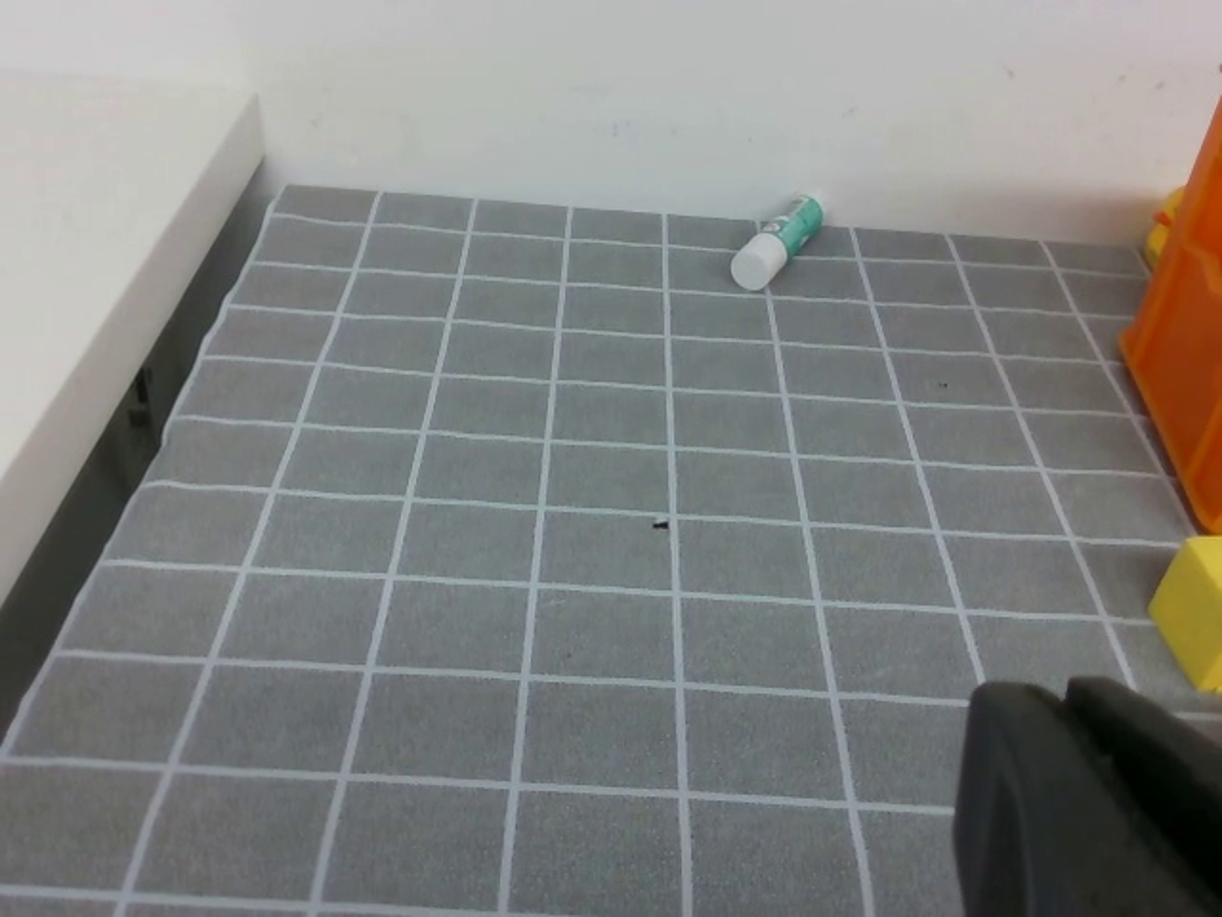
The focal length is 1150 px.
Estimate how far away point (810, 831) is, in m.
0.312
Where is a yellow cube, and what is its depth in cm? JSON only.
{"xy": [1186, 606], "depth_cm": 36.7}
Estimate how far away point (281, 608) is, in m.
0.355
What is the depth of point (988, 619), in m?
0.379
